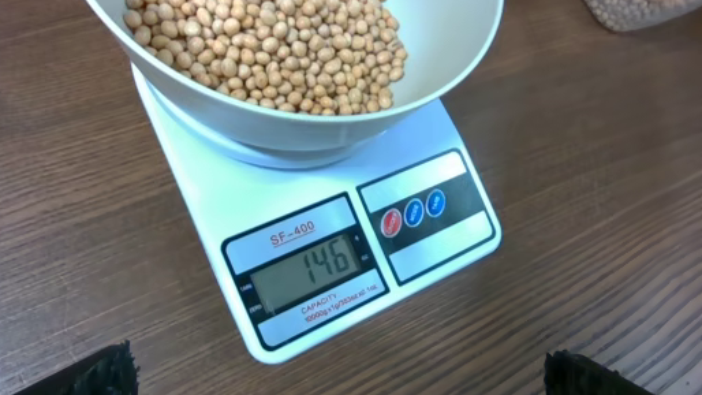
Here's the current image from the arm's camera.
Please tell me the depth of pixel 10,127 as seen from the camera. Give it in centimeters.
Maybe 21.9 cm.
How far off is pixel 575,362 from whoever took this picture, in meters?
0.089 m or so.
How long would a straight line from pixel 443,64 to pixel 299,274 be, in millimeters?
It's about 116 mm.
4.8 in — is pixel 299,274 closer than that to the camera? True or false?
false
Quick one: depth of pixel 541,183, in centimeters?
Depth: 28.8 cm.
